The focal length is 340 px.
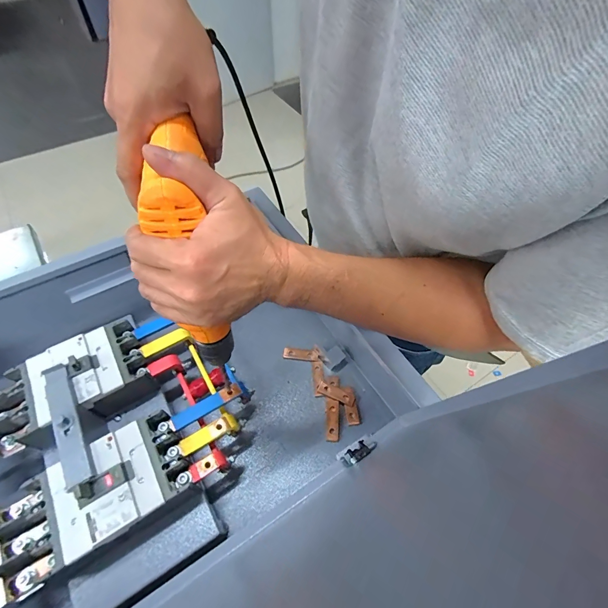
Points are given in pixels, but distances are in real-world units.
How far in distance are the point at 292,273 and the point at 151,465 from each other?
0.294m

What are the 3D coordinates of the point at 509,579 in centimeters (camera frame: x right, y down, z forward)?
(22.8, 30.6, 37.5)

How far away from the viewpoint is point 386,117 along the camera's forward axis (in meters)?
0.201

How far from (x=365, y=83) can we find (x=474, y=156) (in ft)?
0.307

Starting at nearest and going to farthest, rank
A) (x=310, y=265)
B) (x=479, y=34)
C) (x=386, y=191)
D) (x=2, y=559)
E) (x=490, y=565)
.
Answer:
1. (x=479, y=34)
2. (x=386, y=191)
3. (x=310, y=265)
4. (x=2, y=559)
5. (x=490, y=565)

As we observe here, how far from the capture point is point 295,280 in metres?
0.274

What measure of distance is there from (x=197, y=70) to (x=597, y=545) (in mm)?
522

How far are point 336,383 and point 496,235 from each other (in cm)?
39.8

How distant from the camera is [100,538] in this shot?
1.133 ft

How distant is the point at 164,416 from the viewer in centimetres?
44.6

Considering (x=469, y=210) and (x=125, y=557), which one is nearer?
(x=469, y=210)

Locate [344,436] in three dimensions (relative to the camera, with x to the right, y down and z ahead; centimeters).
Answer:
(6.2, 20.2, 51.3)

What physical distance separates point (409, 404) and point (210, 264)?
1.326 ft

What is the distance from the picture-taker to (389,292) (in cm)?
28.3

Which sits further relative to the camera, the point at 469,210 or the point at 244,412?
the point at 244,412

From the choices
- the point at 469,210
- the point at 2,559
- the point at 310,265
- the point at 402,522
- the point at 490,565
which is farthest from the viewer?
the point at 402,522

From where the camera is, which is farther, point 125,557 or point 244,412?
point 244,412

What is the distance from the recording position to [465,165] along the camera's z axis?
0.180 meters

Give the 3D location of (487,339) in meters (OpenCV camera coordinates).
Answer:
(0.154, 0.030, 0.282)

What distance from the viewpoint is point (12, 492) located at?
464 mm

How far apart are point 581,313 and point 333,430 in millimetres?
384

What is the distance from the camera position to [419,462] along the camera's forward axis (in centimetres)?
55.8

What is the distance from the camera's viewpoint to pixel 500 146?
16.3 cm
